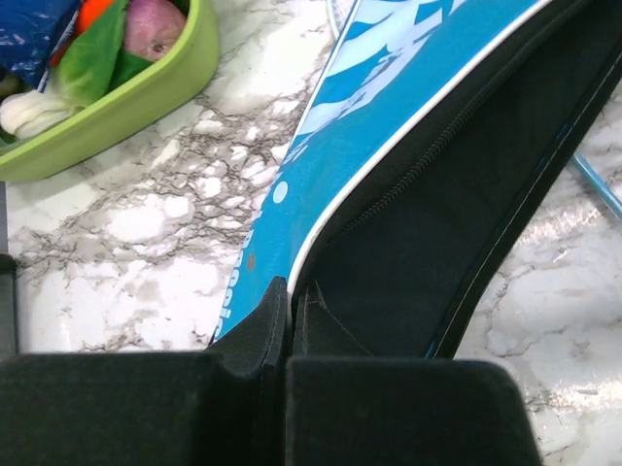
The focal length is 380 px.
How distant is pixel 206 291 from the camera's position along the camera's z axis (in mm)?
373

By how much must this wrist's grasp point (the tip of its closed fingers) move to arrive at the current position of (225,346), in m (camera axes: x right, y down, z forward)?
(-0.012, 0.005, -0.068)

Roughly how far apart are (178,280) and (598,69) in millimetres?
401

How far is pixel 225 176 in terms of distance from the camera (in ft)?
1.268

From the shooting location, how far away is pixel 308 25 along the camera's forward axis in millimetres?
384

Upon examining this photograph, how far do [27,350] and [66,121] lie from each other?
0.885 feet

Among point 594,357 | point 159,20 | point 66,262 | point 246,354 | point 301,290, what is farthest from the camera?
point 66,262

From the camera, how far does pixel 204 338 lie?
36.6 centimetres

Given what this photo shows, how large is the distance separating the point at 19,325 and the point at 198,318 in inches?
9.61

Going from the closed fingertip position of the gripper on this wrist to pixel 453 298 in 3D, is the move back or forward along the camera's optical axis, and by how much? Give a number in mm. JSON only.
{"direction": "forward", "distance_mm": 137}

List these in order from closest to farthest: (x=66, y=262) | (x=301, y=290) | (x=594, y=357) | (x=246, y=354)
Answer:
(x=246, y=354), (x=301, y=290), (x=594, y=357), (x=66, y=262)

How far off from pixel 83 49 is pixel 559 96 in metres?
0.413

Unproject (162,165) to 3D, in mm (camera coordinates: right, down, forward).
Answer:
(-164, -79, 413)

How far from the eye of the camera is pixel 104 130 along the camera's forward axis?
39.0cm

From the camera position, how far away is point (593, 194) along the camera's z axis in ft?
0.933

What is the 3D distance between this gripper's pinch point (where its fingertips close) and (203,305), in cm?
25.0

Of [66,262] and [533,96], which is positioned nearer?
[533,96]

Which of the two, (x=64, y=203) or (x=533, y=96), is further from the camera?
(x=64, y=203)

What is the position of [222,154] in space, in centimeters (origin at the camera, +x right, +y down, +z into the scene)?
(-9.4, -8.5, 39.2)

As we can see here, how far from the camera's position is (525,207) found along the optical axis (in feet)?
0.950

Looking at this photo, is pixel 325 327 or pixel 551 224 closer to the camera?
pixel 325 327

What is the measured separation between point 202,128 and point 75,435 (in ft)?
1.344

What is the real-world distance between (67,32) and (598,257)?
0.515m

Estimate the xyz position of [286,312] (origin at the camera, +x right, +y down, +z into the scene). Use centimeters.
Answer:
(-0.8, 2.1, 10.7)

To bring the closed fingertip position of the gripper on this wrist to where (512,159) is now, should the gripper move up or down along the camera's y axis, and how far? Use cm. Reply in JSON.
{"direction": "up", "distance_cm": 7.8}

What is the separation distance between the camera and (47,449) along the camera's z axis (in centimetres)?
2.9

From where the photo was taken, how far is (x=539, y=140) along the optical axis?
285 millimetres
